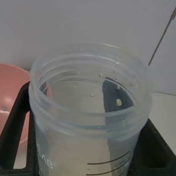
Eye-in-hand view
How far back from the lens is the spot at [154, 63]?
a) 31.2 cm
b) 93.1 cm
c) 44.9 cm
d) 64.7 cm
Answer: c)
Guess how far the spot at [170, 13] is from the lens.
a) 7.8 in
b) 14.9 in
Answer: b)
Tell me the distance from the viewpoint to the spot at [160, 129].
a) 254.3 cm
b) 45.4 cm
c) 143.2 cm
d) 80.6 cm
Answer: b)
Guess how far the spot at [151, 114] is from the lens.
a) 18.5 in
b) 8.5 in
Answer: a)
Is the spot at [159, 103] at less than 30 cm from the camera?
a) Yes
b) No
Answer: b)
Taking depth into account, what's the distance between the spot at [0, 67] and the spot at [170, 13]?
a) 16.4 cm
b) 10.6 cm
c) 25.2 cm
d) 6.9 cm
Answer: c)
